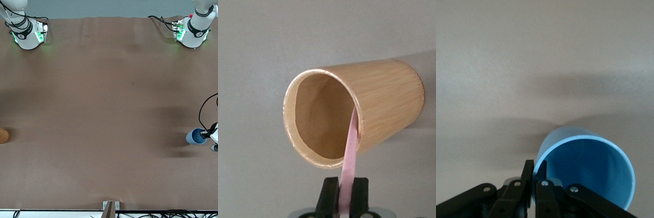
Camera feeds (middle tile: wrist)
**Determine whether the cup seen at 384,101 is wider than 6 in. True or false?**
false

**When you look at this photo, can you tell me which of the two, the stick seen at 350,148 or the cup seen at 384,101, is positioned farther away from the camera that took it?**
the cup

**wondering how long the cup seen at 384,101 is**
14.1 cm

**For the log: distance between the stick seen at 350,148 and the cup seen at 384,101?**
8.1 cm

